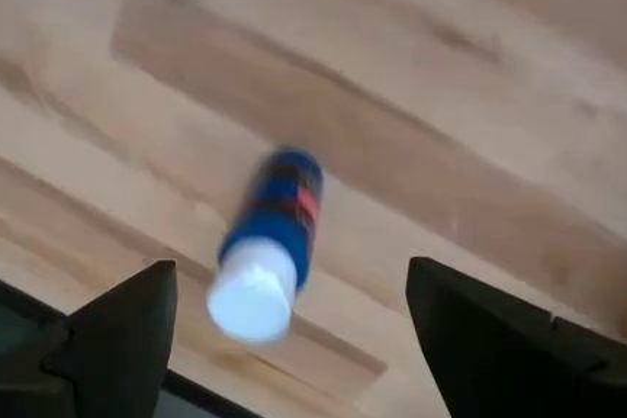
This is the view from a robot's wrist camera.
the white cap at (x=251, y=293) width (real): 0.025 meters
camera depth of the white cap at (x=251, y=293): 0.148 meters
